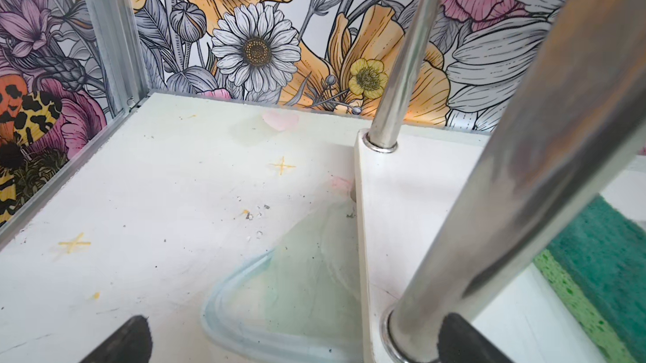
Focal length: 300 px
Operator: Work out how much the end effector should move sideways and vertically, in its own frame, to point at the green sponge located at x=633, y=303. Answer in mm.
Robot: Right 164 millimeters, down 32 millimeters.
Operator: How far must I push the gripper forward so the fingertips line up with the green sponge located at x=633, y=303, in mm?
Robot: 36 millimeters.
